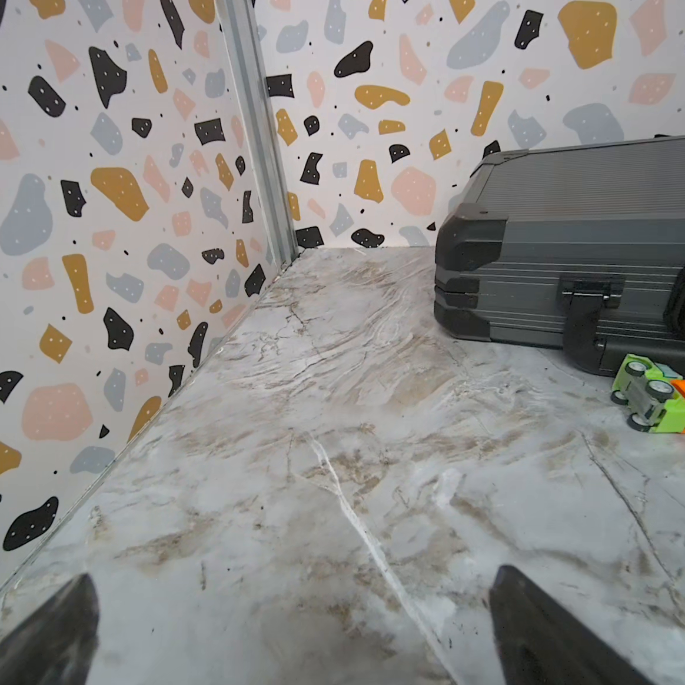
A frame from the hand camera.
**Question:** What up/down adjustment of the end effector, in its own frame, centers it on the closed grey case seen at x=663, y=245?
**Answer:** up: 0.044 m

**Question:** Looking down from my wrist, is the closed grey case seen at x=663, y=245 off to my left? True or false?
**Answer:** false

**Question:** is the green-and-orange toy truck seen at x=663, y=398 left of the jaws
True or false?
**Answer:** false

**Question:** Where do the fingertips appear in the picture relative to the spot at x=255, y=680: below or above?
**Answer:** above

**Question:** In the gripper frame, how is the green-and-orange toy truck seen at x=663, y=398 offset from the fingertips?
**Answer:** right: 0.222 m / down: 0.030 m / forward: 0.139 m

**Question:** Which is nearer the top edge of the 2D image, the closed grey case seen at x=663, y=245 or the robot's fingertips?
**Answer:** the closed grey case seen at x=663, y=245

